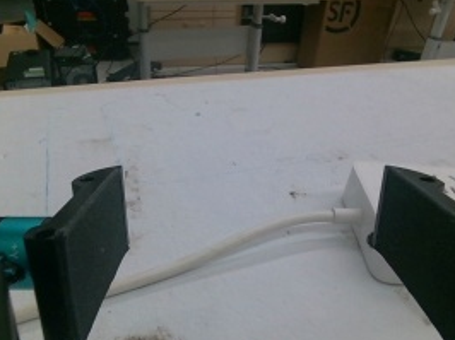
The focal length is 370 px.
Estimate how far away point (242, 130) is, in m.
0.36
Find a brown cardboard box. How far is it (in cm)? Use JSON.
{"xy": [346, 28], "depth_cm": 255.1}
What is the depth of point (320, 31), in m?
2.51
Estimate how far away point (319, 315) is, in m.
0.19
